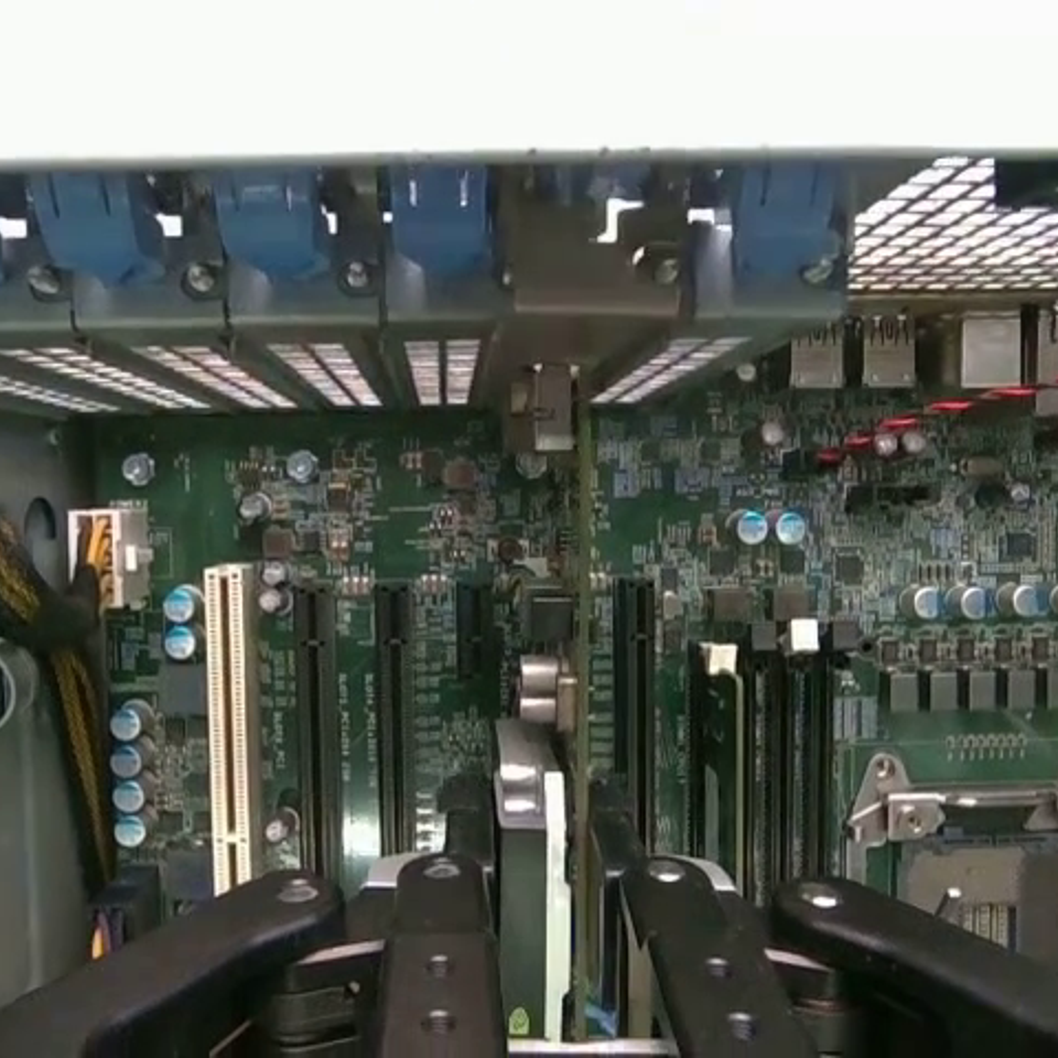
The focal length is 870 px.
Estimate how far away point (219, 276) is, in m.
0.11
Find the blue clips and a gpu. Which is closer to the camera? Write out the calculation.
Blue clips: at (428, 223), depth ≈ 10.1 cm
Gpu: at (532, 838), depth ≈ 13.8 cm
Compare the depths: 10.1 < 13.8
Closer to the camera: blue clips
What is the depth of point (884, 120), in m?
0.07
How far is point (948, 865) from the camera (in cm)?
22.8
